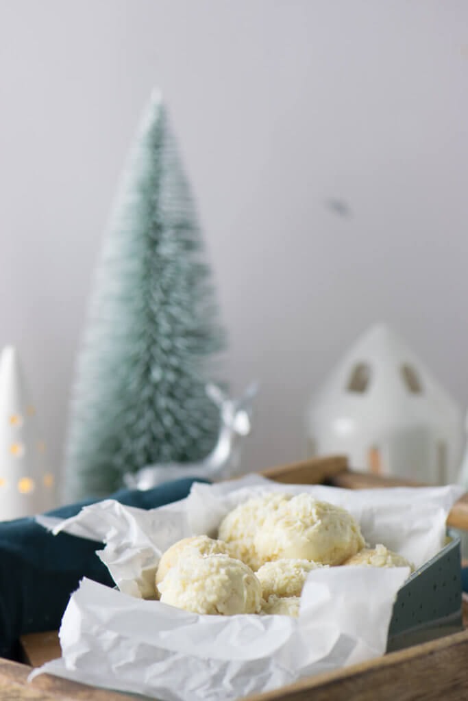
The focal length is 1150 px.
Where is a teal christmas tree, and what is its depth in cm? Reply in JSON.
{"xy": [146, 328], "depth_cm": 80.2}
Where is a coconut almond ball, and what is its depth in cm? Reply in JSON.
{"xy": [309, 532], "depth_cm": 48.2}
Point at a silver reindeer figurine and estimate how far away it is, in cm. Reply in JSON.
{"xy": [220, 451], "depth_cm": 77.1}
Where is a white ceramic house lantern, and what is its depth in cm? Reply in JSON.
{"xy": [386, 413], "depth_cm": 82.9}
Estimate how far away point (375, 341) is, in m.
0.85
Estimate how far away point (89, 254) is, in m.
0.88
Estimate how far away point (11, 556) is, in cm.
52.4
